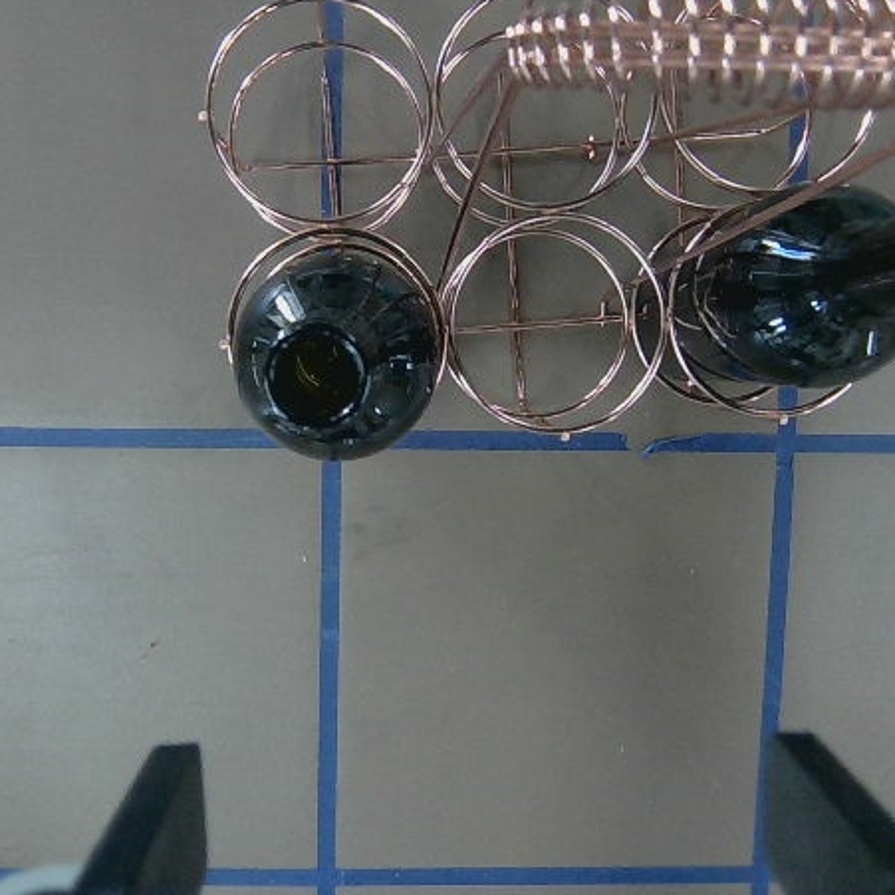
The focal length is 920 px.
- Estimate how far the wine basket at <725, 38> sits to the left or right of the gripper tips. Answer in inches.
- Right by 1.5 inches.
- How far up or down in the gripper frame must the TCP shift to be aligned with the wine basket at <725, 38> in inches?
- Up by 4.7 inches.
